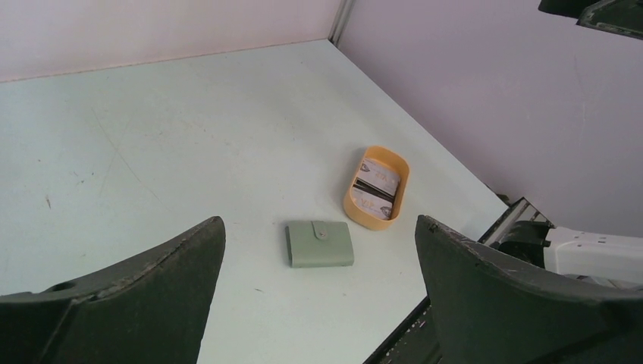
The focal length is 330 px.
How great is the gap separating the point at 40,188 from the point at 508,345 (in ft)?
1.937

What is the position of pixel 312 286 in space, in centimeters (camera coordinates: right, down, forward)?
(-1.7, 15.9, 50.1)

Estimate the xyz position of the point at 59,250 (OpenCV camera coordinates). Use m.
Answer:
(-0.343, 0.088, 0.420)

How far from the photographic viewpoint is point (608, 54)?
609mm

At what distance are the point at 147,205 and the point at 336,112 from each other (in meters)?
0.463

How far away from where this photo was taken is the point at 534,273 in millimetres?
81

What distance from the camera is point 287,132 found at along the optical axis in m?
0.689

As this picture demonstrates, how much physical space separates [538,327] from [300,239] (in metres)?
0.464

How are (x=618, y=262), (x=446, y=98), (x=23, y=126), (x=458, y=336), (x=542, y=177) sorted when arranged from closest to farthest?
(x=458, y=336) → (x=618, y=262) → (x=23, y=126) → (x=542, y=177) → (x=446, y=98)

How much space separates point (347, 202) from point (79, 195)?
417 mm

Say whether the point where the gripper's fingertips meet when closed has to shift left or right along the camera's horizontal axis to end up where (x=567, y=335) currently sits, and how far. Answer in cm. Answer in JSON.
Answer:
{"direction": "right", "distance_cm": 4.5}

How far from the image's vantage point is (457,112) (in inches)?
33.53

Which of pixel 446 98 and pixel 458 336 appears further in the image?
pixel 446 98

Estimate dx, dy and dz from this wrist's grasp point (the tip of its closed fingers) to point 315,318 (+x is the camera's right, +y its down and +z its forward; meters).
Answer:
(-0.010, 0.179, 0.324)

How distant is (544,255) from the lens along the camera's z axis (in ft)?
1.602

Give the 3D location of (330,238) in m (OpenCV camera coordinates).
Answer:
(0.012, 0.091, 0.536)

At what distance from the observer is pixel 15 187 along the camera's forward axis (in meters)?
0.450

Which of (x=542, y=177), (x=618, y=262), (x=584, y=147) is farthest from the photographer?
(x=542, y=177)

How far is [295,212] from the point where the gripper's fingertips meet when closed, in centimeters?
42.8

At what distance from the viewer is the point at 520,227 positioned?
0.546 metres

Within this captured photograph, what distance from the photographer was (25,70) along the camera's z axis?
56.2cm

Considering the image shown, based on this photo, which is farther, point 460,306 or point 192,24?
point 192,24

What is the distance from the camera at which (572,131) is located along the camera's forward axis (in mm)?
691

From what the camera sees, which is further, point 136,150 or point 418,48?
point 418,48

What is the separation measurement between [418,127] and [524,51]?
0.916 ft

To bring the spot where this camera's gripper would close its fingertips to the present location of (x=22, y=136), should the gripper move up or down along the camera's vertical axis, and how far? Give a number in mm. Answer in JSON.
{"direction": "up", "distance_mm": 89}

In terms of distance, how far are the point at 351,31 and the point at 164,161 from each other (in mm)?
712
